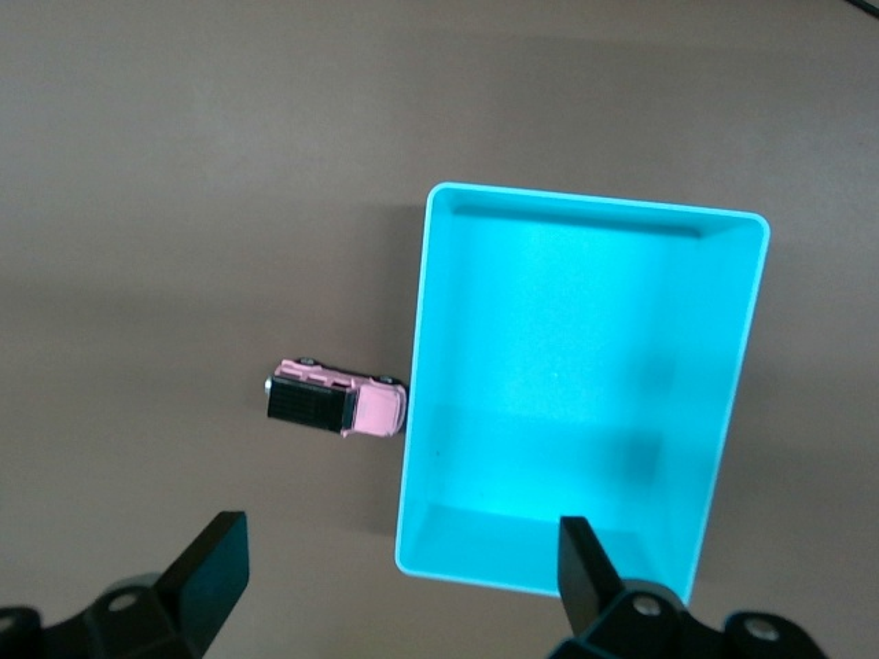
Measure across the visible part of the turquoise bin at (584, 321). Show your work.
Real size: about 24.4 cm
Edges: (412, 379), (731, 411)
Size in the image = sqrt((731 - 412)^2 + (411 - 379)^2) = 321 px
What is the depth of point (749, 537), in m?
0.51
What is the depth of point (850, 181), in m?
0.44
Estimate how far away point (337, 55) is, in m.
0.47
